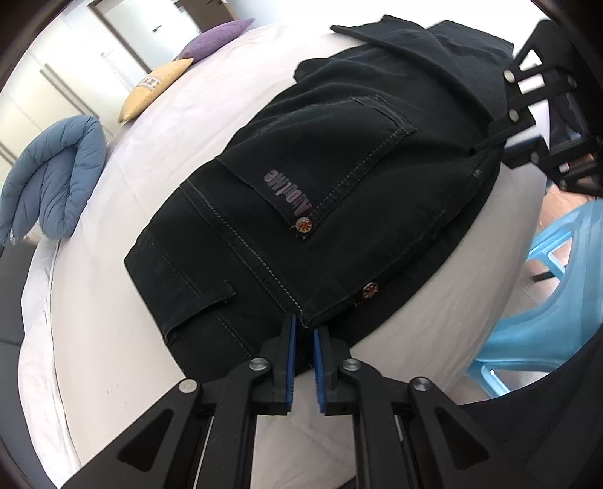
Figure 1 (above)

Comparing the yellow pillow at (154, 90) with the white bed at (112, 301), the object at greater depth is the yellow pillow.
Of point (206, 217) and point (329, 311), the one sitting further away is point (206, 217).
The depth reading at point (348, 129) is 15.6 centimeters.
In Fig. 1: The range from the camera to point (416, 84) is 17.6 centimeters.
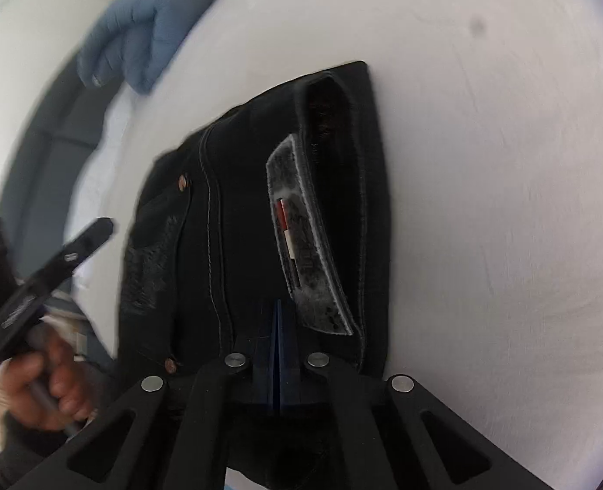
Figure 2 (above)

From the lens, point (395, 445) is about 5.5 centimeters away.
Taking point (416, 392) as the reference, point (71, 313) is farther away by 114.6 centimeters.
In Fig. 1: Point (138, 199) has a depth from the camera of 27.4 centimeters.
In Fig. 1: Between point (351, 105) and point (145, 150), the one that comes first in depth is point (351, 105).
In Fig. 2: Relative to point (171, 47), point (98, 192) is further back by 34.2 centimeters.
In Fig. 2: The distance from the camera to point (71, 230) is 97.2 centimeters.
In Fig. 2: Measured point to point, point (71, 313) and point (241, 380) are 188.3 centimeters apart.
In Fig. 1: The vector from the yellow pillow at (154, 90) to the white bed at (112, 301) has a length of 101.1 centimeters.
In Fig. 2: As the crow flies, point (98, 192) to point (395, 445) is 136.4 centimeters.
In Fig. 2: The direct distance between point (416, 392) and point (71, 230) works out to 148.7 centimeters.
